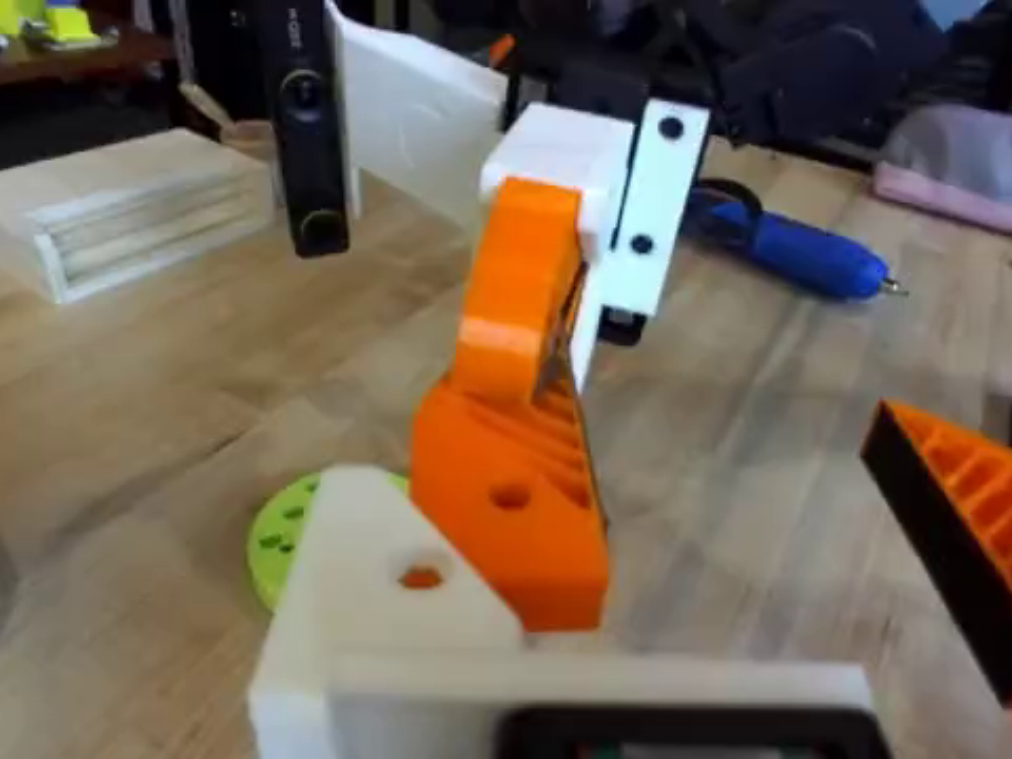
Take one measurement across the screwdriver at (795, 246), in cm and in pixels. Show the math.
True size ≈ 4.5 cm
Edge pixels: (782, 276), (806, 225)
Size in the image = √((806 - 782)² + (276 - 225)²) = 56 px
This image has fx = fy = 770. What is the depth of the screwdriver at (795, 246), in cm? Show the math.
Depth = focal length · true size / size in the image = 770 · 4.5 / 56 = 61.9 cm
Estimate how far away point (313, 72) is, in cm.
31.6
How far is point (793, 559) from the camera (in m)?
0.396
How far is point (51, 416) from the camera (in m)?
0.437
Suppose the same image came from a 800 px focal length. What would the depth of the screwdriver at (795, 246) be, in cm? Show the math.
Depth = focal length · true size / size in the image = 800 · 4.5 / 56 = 64.3 cm
